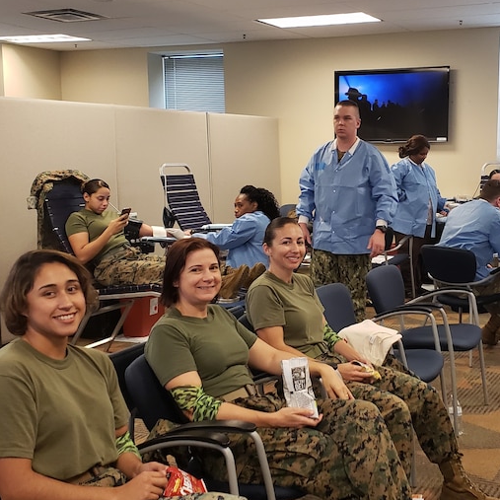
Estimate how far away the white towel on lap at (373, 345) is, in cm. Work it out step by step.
Opposite edges: (339, 331), (383, 363)
True size ≈ 21.8 cm
Apparent size = sqrt((383 - 339)^2 + (363 - 331)^2) = 54 px
Focal length ≈ 800 px
Distance = focal length * true size / apparent size = 800 * 21.8 / 54 = 323.0 cm
